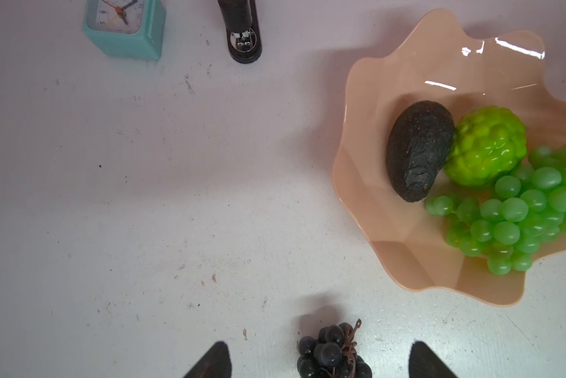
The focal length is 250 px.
Is the dark rough avocado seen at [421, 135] too wide to fit between gripper fingers opened all the way to 100 millimetres? No
To head to the bumpy lime-green ball, should the fruit bowl seen at [466, 73] move down or up in the image? Down
To put the fruit bowl seen at [466, 73] at the dark rough avocado, which way in the frame must it move? Answer with up or down. Down
which way would the fruit bowl seen at [466, 73] have to go, left or right, to be in the middle of the frame horizontally? Left
